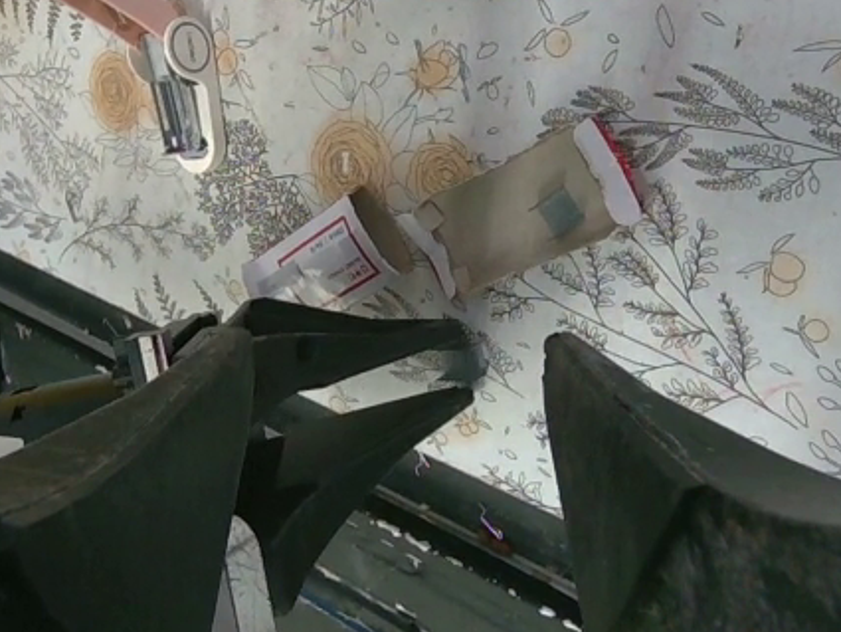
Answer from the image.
Input: you're the gripper. is the tray near (533, 212) less than 60 mm from your fingertips?
1. Yes
2. No
Output: 2
Input: Please report the left/right offset of the pink stapler near (125, 14) from the gripper.
1. right: 109 mm
2. left: 109 mm
Output: 2
Input: How far forward, along the gripper's axis, is the pink stapler near (125, 14) from the tips of the jaws?
1. 298 mm
2. 184 mm
Output: 2
